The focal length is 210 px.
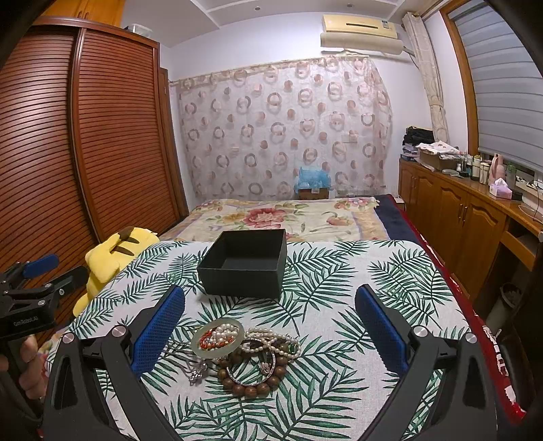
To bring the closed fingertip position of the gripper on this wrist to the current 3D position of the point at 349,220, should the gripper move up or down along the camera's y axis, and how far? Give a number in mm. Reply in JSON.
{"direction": "up", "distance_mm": 88}

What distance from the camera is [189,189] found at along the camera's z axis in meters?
2.329

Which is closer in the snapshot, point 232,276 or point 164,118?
point 232,276

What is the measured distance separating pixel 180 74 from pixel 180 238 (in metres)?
2.093

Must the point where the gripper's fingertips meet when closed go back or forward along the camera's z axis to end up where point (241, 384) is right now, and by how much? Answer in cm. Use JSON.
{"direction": "forward", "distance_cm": 4.7}

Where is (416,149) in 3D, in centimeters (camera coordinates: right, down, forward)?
(140.6, -76.6, 154.3)

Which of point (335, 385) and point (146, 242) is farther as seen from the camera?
point (146, 242)

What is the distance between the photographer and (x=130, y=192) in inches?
38.40

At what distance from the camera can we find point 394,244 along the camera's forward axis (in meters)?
0.392

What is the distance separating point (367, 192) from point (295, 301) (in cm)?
208.0

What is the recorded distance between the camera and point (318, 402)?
15.5cm

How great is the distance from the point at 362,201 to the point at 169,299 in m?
1.501

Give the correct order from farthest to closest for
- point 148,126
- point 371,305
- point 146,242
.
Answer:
point 148,126 → point 146,242 → point 371,305

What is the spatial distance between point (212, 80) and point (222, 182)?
1.204 m

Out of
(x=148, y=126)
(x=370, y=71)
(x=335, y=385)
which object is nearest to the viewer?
(x=335, y=385)

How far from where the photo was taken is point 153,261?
0.447 meters

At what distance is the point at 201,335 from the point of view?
0.783 ft

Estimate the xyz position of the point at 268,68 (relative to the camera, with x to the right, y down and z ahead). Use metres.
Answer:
(-0.018, -1.657, 1.696)

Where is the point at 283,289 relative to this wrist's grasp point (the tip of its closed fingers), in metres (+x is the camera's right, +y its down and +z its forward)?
(0.021, 0.061, 0.199)

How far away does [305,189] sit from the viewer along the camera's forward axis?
2.031 meters

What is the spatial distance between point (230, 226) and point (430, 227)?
61.69 inches

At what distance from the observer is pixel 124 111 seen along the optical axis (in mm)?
833

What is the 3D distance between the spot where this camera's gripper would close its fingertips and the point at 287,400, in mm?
147

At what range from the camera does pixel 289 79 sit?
1728mm

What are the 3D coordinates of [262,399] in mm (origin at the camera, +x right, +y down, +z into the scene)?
(-9, 181, 167)

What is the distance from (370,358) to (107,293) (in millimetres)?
498
